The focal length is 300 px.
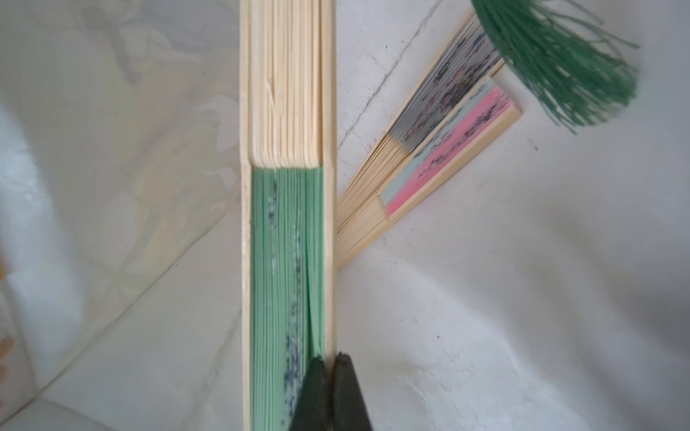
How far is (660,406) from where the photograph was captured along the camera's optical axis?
14.9 centimetres

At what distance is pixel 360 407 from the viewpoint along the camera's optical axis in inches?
2.93

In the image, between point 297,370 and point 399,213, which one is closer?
point 297,370

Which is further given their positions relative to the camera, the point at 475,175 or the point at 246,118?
the point at 475,175

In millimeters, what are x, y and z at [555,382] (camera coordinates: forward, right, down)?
(177, 119, 88)

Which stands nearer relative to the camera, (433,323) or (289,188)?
(289,188)

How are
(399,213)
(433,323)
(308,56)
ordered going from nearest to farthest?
(308,56)
(433,323)
(399,213)

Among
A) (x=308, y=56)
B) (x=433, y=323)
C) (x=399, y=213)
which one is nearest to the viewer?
(x=308, y=56)

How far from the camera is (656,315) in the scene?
6.26 inches

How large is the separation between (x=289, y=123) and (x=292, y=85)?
0.011 metres

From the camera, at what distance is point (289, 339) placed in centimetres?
9.2

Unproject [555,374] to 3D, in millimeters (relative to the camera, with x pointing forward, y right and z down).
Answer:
(177, 120, 84)

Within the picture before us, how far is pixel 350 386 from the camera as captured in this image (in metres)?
0.081

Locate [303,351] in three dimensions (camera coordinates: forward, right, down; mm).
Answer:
(92, -13, 39)

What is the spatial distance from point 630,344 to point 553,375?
0.132ft

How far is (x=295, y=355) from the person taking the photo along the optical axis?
92mm

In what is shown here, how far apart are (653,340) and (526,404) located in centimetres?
7.1

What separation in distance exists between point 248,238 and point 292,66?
52 millimetres

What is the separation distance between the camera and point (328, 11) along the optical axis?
3.37 inches

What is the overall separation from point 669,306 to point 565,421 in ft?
0.250

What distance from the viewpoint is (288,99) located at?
0.091m

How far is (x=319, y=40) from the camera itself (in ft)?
0.286

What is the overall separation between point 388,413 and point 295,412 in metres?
0.192
